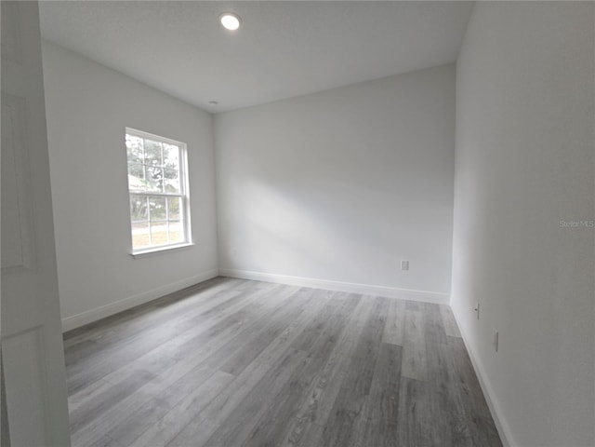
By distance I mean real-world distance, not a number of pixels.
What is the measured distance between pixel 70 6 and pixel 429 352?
13.1ft

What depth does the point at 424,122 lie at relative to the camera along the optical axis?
2.91m

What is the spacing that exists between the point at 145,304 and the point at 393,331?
2.98 metres

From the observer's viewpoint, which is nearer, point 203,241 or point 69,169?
point 69,169

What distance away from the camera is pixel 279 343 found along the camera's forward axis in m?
2.18

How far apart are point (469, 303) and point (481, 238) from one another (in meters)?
0.65

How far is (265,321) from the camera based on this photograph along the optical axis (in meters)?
2.59

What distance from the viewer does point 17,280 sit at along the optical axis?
2.30 feet

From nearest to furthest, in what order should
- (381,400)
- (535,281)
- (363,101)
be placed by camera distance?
(535,281), (381,400), (363,101)

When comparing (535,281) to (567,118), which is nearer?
(567,118)

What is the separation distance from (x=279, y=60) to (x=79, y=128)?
220cm

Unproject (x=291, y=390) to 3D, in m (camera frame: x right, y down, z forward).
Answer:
(-0.04, 1.11, 1.60)

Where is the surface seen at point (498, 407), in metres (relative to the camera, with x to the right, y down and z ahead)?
(1.08, 0.99, 1.30)

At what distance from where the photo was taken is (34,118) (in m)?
0.76

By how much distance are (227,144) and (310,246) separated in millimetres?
2239

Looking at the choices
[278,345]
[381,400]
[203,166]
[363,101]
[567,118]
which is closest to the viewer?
[567,118]

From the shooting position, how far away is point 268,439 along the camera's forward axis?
1.27 metres

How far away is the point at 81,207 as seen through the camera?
252 centimetres

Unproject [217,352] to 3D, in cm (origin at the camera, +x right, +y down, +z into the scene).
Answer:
(-68, 109, 204)

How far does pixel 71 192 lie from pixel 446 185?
408 centimetres

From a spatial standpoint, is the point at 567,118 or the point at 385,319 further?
the point at 385,319

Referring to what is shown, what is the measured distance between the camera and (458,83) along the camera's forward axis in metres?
2.61

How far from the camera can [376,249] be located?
322 cm
